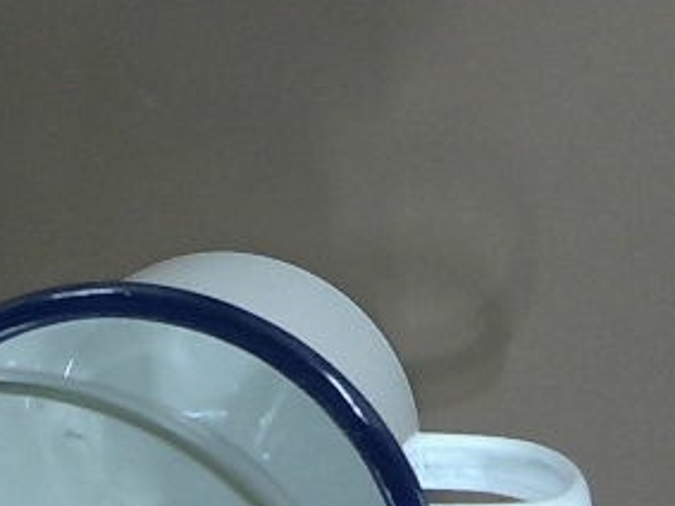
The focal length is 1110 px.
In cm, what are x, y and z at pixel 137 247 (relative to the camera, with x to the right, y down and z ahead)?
(-5.3, -0.2, 29.2)

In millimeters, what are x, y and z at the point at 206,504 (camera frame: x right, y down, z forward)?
(-22, 42, 190)

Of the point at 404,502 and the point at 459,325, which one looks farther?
the point at 459,325

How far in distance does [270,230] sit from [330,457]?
0.103 meters

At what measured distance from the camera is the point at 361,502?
19.4 cm

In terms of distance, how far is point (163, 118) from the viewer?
28.7 centimetres

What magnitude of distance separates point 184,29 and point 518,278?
0.107 meters

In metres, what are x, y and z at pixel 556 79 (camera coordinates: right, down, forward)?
(0.055, -0.043, 0.276)

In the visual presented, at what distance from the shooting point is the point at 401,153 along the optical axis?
28.2 centimetres

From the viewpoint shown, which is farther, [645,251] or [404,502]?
[645,251]

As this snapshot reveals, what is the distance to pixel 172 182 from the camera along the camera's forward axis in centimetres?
28.9

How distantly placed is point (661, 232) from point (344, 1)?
0.323 feet

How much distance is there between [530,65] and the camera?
0.906 ft

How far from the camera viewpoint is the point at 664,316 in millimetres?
281

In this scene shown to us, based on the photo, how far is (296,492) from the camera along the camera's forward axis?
0.198 meters

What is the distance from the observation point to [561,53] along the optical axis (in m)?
0.275

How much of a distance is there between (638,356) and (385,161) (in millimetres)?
80

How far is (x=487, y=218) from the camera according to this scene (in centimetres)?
28.2

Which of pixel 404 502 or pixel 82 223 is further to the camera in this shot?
pixel 82 223

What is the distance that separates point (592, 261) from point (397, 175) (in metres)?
0.054

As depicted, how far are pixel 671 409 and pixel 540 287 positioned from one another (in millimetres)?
44
